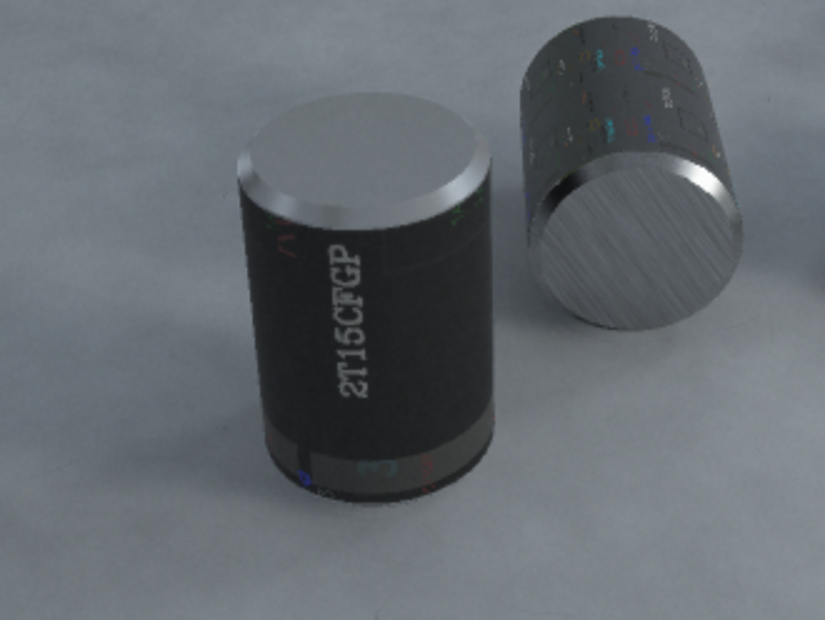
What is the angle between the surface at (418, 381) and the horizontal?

90°

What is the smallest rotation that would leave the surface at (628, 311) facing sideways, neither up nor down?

0°

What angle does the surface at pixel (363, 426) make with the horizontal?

90°

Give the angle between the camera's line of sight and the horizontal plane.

36°

